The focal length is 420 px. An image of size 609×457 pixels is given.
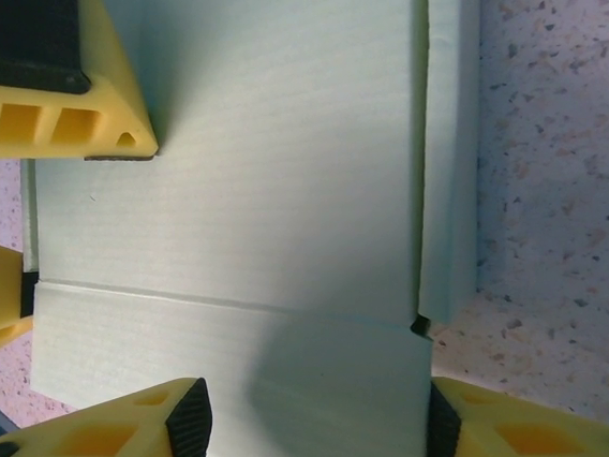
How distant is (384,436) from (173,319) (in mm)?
65

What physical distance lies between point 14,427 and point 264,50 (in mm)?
279

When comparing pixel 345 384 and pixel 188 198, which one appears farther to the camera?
pixel 188 198

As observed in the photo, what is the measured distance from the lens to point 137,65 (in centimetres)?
12.3

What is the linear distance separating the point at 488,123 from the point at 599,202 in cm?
3.2

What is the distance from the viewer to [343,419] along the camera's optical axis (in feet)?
0.298

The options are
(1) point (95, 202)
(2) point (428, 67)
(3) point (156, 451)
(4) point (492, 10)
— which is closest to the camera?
(3) point (156, 451)

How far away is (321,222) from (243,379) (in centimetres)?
4.5

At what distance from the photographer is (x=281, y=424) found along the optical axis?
0.099m

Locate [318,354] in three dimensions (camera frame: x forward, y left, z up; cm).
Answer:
(9.4, -0.3, -2.8)

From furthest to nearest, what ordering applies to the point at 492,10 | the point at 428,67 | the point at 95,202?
the point at 95,202, the point at 492,10, the point at 428,67

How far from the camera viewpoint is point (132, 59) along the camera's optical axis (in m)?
0.125

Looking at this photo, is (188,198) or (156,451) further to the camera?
(188,198)

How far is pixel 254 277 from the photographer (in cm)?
10.3

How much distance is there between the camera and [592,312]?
0.319 feet

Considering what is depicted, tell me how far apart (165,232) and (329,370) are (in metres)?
0.061

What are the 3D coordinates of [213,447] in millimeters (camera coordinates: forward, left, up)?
(109, 24, -58)

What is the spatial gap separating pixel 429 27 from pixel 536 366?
0.084 metres

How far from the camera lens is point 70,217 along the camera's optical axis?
0.143 metres

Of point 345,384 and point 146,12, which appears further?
point 146,12

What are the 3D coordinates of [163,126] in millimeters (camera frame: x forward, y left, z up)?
(119, 40, 29)

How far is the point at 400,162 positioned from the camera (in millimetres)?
84

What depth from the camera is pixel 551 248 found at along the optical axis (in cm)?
10.2
